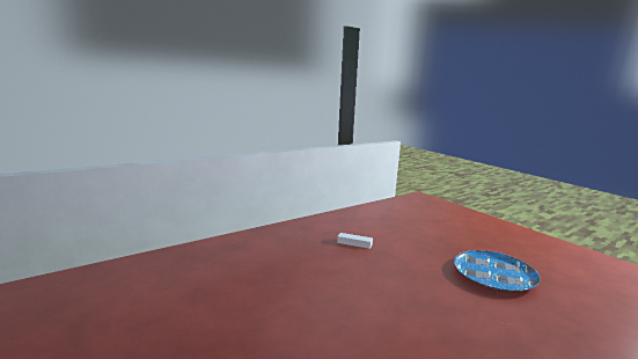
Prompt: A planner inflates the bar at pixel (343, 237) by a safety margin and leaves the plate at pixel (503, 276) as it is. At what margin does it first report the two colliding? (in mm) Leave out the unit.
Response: 158

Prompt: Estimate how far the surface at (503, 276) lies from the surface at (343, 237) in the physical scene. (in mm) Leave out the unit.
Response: 297

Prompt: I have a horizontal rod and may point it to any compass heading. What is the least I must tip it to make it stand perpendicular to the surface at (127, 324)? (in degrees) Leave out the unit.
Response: 90

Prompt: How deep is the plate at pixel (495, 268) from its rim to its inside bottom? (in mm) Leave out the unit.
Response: 9

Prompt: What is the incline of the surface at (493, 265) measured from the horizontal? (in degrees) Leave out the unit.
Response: 0

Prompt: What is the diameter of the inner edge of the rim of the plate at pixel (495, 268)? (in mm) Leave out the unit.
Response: 140

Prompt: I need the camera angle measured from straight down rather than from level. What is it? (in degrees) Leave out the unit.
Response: 75

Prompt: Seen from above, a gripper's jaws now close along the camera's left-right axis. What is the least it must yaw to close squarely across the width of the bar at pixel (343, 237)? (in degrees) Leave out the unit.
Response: 70

